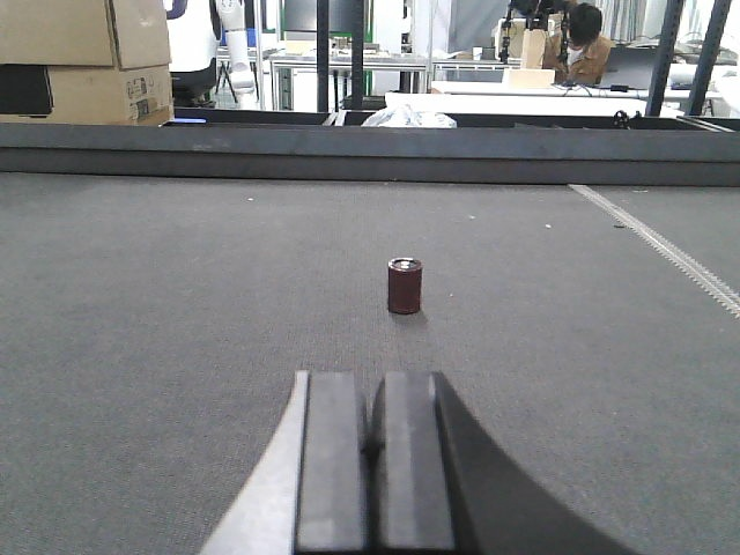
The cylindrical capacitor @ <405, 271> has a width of 2.7 centimeters.
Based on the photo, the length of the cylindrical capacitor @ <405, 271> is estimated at 4.9 centimeters.
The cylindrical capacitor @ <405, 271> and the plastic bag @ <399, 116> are 124.8 centimeters apart.
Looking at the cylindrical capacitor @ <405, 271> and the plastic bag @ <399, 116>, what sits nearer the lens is the cylindrical capacitor.
